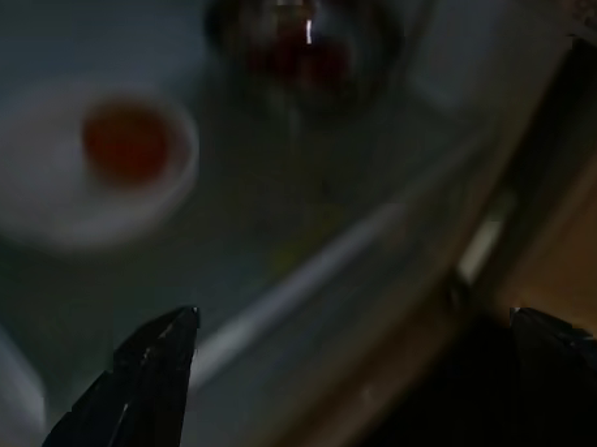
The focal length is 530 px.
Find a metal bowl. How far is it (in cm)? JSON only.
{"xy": [309, 44], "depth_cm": 51.8}
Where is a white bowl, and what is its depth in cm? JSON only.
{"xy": [91, 210], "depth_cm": 38.5}
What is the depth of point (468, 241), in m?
0.712
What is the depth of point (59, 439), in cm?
7.0
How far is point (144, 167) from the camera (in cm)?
41.5
